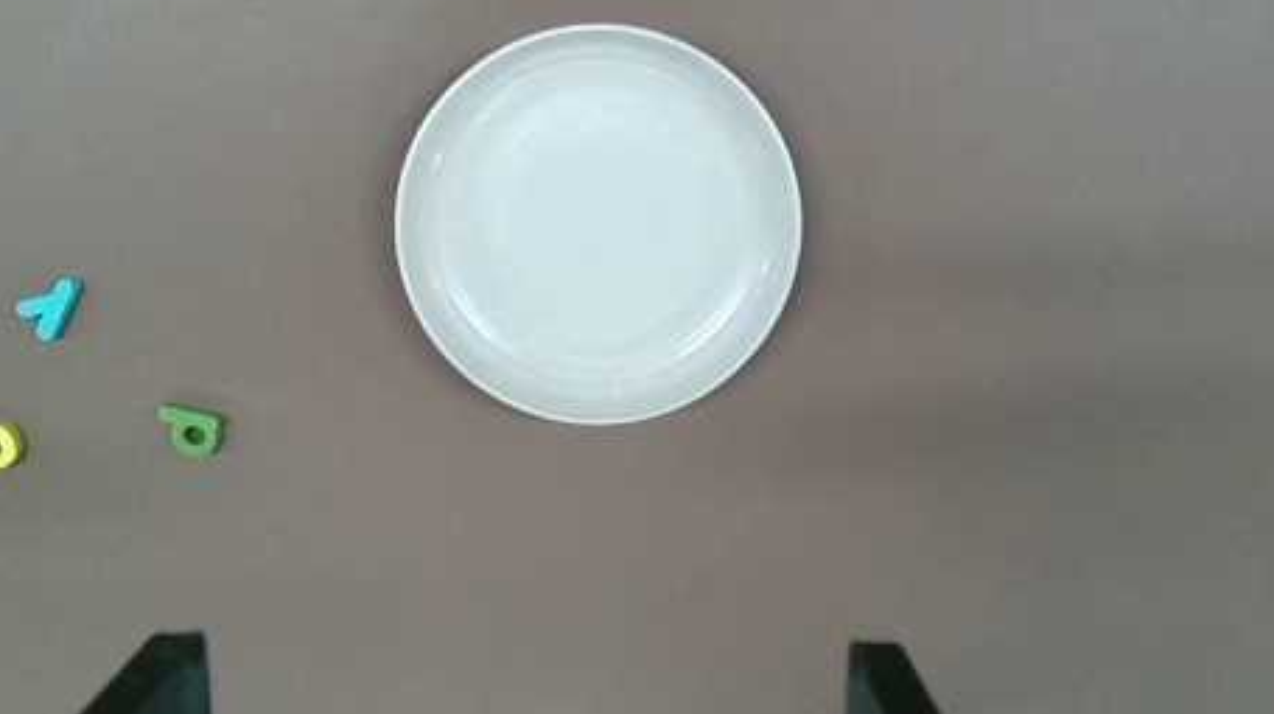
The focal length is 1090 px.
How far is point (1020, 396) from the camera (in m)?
0.571
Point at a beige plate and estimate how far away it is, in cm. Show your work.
Pixel: (597, 225)
Edges: (395, 250), (798, 200)
Span in the image = √((798 − 395)² + (250 − 200)²) = 406 px
Physical span ≈ 19.8 cm
Depth = focal length × physical span / span in the image = 1090 × 19.8 / 406 = 53.2 cm
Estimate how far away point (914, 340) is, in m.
0.565
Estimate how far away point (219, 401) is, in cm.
56.9
